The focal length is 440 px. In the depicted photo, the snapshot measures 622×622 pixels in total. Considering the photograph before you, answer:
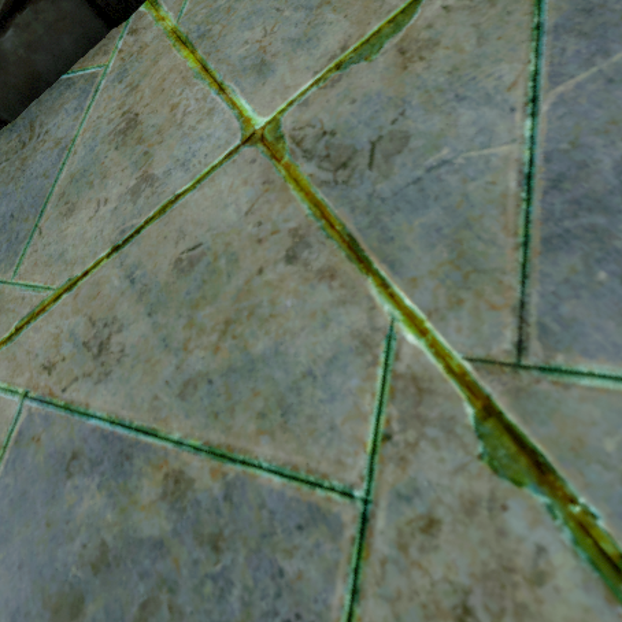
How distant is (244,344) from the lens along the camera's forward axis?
0.65 m

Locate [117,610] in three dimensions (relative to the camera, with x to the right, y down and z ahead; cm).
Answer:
(-26, 39, 56)

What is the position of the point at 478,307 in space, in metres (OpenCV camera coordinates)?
(0.20, -0.01, 0.57)

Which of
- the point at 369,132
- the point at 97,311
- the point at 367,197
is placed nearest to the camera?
the point at 367,197

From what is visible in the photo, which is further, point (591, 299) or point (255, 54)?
point (255, 54)

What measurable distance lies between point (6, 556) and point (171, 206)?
2.09 ft

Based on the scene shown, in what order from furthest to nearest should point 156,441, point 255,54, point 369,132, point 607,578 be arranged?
point 255,54
point 369,132
point 156,441
point 607,578

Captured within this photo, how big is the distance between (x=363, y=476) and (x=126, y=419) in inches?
14.7

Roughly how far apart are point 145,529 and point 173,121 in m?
0.78

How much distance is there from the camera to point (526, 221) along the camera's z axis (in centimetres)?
59

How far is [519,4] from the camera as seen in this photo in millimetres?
719

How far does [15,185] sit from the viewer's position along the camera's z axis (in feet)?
3.35

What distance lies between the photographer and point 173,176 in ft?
2.75

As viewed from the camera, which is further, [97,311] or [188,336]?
[97,311]

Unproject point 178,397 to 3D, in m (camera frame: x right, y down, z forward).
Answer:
(-0.20, 0.13, 0.65)

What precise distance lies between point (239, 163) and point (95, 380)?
18.2 inches

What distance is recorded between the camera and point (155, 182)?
0.85m

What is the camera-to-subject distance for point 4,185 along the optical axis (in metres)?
1.04

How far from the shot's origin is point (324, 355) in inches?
23.8

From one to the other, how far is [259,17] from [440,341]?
828 mm

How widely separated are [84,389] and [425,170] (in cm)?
65

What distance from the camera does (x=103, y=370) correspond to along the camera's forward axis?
2.34 ft

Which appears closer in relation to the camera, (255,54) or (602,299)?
(602,299)
